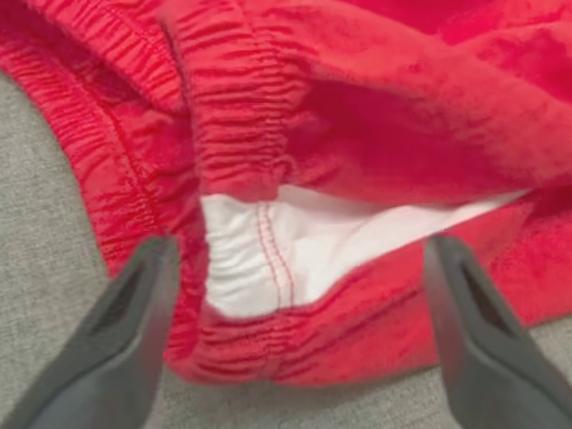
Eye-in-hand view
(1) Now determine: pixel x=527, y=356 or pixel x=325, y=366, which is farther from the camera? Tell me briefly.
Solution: That's pixel x=325, y=366.
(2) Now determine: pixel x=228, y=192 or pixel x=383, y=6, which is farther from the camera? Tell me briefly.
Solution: That's pixel x=383, y=6.
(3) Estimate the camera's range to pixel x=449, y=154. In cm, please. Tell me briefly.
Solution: The camera is 14.0 centimetres from pixel x=449, y=154.
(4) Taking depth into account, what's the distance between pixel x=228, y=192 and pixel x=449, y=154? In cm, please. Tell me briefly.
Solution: Roughly 5.6 centimetres.
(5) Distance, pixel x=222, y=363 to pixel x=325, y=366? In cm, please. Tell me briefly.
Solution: Estimated: 2.9 centimetres.
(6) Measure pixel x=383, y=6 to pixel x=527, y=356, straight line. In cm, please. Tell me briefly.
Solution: It's about 11.5 centimetres.
